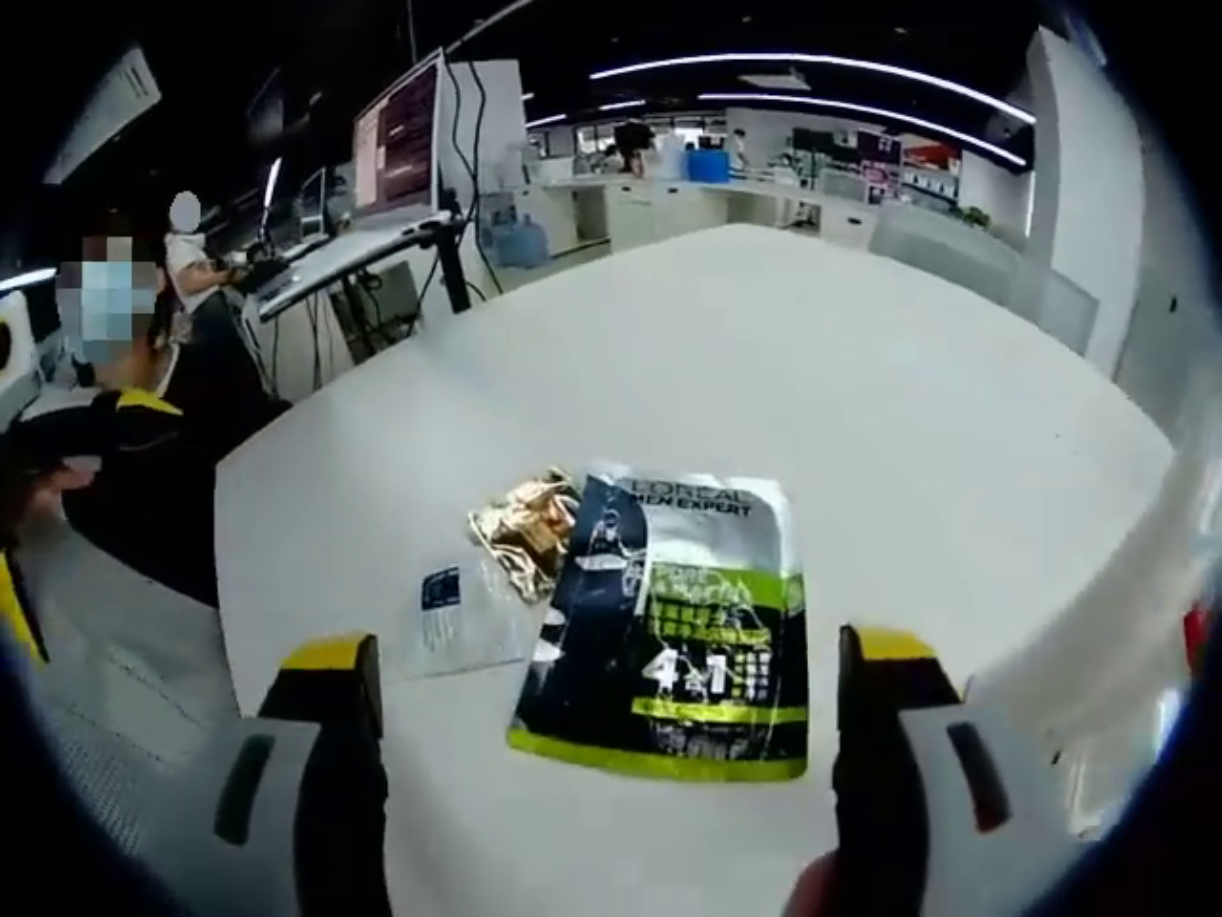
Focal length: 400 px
Operator: In this picture, how far from the camera is the gold packet @ (524, 526)? [inches] Format: JSON
Robot: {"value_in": 8.1}
Operator: Give me the width of the gold packet @ (524, 526), please. [inches] Format: JSON
Robot: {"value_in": 1.8}
